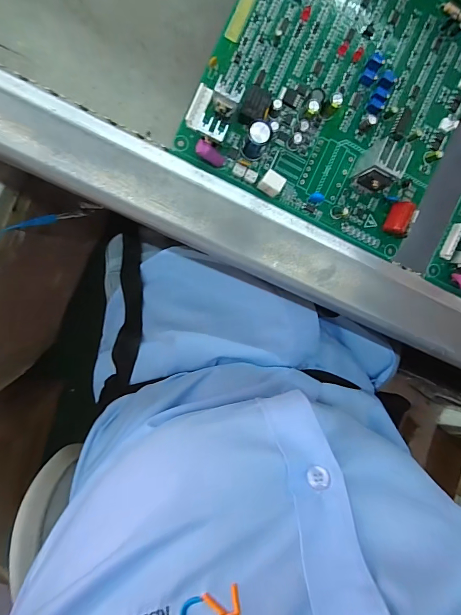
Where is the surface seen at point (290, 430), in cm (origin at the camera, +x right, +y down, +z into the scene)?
(3.4, 6.7, 20.1)

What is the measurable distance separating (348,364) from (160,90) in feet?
1.076

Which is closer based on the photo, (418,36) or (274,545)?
(274,545)

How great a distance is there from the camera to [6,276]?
0.560m

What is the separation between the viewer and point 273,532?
16.6cm

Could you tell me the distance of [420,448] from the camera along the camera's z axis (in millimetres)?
582

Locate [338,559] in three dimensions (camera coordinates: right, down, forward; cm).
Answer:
(4.8, 11.0, 16.1)

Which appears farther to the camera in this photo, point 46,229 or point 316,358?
point 46,229

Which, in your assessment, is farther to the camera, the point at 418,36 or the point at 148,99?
the point at 148,99

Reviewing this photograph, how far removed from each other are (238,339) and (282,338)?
3.9 centimetres

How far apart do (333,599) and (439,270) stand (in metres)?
0.219

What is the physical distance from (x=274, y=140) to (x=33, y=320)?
70.7 centimetres

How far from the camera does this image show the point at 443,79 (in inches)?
9.32

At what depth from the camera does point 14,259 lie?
55.5 cm

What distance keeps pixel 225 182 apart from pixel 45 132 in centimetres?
11.1

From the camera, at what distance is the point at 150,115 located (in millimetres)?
318

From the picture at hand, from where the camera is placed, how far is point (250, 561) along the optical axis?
15.8 cm

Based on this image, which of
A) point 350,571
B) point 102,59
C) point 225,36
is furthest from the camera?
point 102,59

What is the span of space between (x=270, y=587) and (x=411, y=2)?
13.93 inches

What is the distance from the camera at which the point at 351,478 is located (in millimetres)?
192

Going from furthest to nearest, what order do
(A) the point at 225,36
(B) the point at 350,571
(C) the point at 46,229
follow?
1. (C) the point at 46,229
2. (A) the point at 225,36
3. (B) the point at 350,571

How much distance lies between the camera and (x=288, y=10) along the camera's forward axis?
22.1cm

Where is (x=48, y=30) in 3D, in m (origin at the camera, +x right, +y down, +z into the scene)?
(-0.159, -0.244, 0.303)
